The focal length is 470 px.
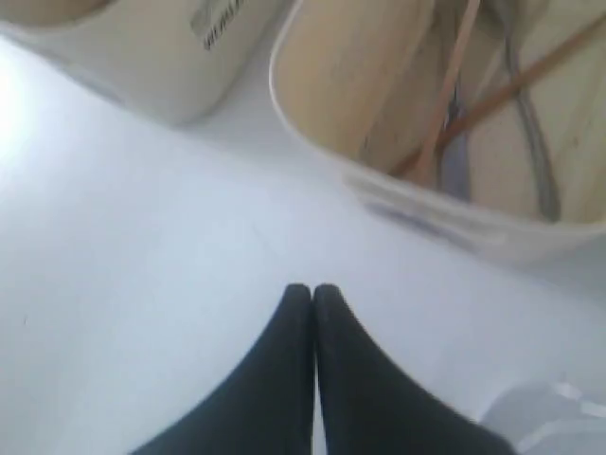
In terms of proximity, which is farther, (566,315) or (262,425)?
(566,315)

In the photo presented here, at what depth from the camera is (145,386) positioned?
1.125 ft

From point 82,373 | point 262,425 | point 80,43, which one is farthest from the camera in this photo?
point 82,373

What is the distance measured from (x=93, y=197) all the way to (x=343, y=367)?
0.379m

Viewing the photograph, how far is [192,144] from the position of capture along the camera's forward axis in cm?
40.6

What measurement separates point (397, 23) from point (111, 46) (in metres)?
0.185

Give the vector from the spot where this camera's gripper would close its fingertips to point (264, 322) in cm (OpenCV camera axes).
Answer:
(-2.6, 5.2, 21.8)

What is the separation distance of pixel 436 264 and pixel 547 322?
0.247 ft

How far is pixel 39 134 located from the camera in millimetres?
450

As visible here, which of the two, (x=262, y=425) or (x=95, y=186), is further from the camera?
(x=95, y=186)

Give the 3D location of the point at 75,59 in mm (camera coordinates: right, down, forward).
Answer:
(-143, -93, 298)

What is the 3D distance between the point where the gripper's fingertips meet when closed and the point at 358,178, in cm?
13.9

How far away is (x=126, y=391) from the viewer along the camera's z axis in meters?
0.345

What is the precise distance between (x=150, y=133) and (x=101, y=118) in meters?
0.057

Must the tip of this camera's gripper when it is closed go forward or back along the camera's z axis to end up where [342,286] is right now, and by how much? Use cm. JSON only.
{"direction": "forward", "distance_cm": 21.4}

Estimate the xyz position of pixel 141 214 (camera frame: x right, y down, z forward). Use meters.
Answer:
(-0.134, 0.007, 0.393)

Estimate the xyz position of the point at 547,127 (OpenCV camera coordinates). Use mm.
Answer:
(166, -53, 318)

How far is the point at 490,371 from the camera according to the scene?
0.294 metres

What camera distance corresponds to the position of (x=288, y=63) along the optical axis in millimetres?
232

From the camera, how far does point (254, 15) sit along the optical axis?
0.368 m

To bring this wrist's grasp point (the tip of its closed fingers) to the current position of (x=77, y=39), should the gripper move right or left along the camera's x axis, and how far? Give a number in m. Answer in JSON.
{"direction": "left", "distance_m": 0.131}

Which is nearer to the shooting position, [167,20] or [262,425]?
[262,425]

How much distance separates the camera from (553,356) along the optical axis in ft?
0.948

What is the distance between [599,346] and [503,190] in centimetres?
11.0

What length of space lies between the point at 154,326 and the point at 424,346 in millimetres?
199

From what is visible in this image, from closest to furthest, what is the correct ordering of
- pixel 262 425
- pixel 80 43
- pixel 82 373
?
pixel 262 425 → pixel 80 43 → pixel 82 373

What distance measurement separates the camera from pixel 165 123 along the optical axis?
0.411m
